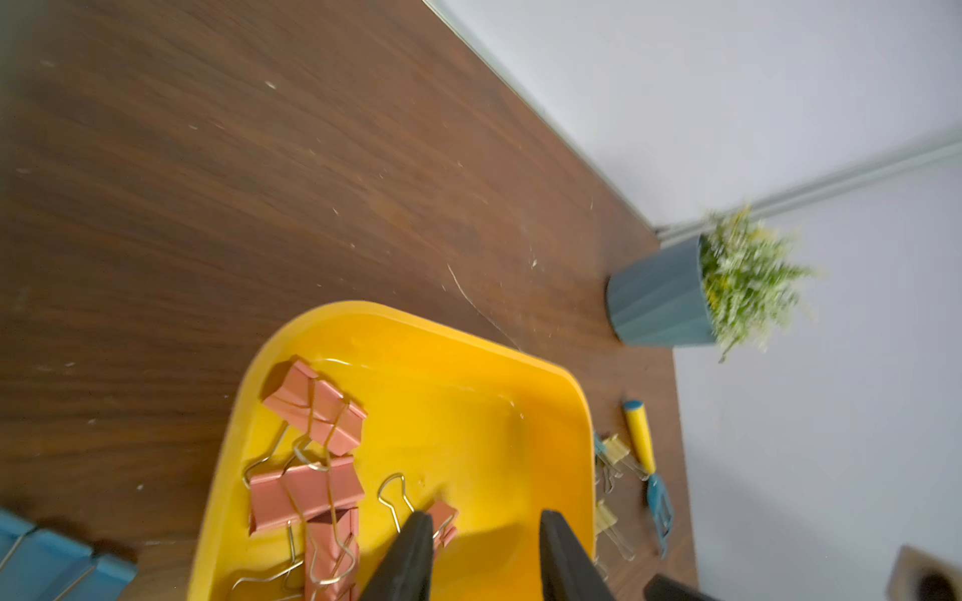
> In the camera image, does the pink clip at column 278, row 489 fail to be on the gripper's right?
yes
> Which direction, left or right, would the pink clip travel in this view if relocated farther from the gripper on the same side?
left
